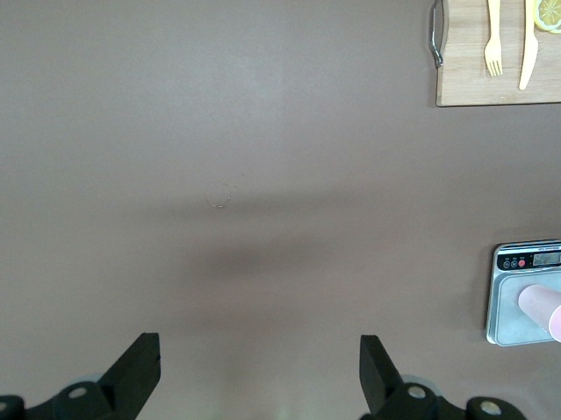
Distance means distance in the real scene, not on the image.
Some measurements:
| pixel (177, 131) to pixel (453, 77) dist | 0.447 m |
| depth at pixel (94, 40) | 0.498 m |
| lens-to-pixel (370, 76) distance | 0.539 m |
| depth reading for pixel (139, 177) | 0.545 m |
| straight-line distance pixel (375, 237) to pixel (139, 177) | 0.409 m |
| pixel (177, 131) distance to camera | 0.534 m |
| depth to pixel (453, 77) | 0.543 m |
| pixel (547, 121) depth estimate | 0.578 m |
